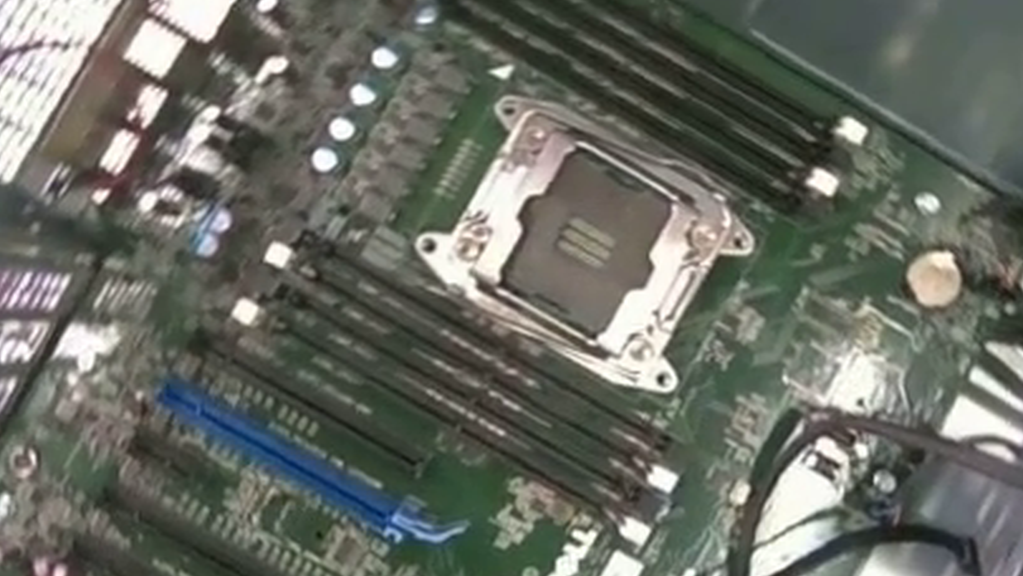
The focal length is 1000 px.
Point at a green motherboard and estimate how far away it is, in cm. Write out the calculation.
Pixel: (332, 504)
Edges: (120, 219), (725, 539)
Span in the image = √((725 − 120)² + (539 − 219)²) = 684 px
Actual span ≈ 24.0 cm
Distance from the camera = focal length × actual span ÷ span in the image = 1000 × 24.0 ÷ 684 = 35.1 cm
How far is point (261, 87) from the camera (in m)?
0.346
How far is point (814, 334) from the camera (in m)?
0.357
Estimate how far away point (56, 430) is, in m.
0.344
